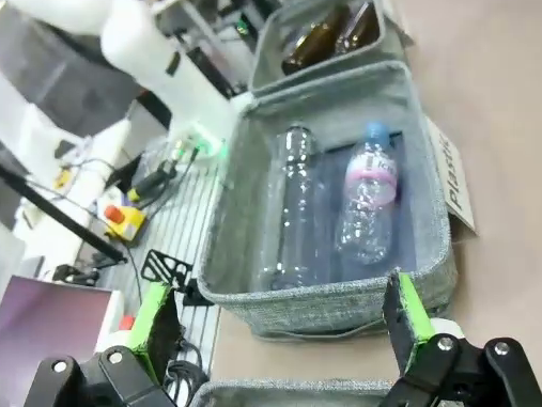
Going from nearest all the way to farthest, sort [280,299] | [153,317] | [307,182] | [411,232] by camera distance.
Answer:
1. [153,317]
2. [280,299]
3. [411,232]
4. [307,182]

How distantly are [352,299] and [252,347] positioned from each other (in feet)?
0.57

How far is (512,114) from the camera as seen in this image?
393 mm

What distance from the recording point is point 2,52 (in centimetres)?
281.8

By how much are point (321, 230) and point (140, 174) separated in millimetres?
724

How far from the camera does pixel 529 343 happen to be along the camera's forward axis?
26.4cm

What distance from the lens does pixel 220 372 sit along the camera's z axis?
0.42 metres

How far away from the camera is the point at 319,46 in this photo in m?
0.62

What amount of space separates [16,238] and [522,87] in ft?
4.11

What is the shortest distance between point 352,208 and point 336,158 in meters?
0.10

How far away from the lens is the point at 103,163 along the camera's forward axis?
39.69 inches

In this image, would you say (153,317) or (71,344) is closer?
(153,317)

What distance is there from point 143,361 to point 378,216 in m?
0.35

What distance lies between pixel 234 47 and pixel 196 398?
269.1 cm

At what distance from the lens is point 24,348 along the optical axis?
707 millimetres

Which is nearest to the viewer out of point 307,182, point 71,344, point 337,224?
point 337,224

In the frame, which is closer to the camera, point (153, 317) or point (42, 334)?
point (153, 317)

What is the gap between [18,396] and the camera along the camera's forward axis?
2.098ft

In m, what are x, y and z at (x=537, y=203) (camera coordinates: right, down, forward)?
(0.264, 0.001, 0.325)

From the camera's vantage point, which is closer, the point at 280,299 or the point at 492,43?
the point at 280,299

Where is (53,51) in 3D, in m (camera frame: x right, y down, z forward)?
(-2.135, -1.487, 3.231)

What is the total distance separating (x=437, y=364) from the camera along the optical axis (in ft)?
0.29

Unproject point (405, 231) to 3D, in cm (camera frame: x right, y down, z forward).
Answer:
(14.0, 2.9, 39.0)
